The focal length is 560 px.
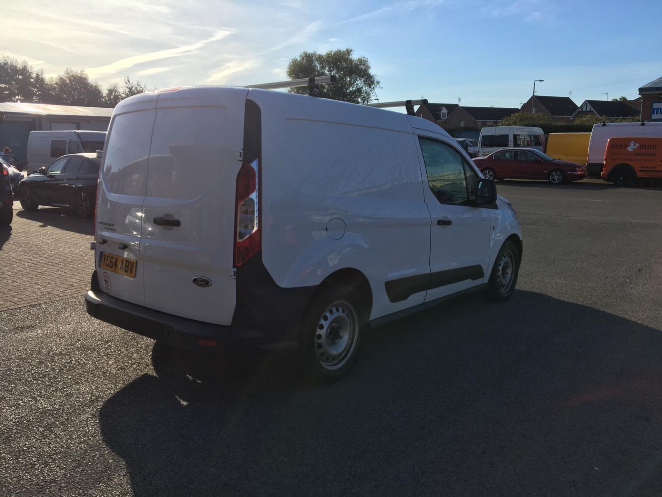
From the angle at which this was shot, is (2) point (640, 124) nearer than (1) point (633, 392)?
No

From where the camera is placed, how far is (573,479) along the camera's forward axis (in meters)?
2.99

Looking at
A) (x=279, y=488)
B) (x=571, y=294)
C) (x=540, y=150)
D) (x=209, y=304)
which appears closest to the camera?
(x=279, y=488)

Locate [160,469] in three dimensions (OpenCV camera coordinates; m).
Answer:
(-0.91, 1.18, 3.00)

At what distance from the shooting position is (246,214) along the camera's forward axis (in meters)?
3.47

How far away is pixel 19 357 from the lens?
4.52 metres

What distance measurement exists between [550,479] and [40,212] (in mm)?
14352

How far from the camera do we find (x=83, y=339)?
16.3 ft

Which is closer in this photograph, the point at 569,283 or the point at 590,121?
the point at 569,283

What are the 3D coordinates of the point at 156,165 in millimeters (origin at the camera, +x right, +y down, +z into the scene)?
(-1206, -569, 3869)

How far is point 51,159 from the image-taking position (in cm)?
2005

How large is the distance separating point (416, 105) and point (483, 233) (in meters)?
1.49

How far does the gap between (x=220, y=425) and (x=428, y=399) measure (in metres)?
1.43

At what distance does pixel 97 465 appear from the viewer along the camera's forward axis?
9.92ft

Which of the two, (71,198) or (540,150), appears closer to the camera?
(71,198)

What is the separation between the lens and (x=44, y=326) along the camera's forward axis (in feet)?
17.4

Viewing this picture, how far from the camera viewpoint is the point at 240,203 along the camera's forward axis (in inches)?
136

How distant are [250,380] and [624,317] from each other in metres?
4.09

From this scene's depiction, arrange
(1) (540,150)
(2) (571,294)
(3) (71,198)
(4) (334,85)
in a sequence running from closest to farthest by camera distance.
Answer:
(2) (571,294) → (3) (71,198) → (1) (540,150) → (4) (334,85)

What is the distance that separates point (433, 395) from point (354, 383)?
1.91ft

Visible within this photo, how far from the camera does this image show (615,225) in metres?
13.0

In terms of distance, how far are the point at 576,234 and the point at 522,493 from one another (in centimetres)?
984

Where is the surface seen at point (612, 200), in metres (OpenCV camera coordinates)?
(9.47, -1.60, 18.86)
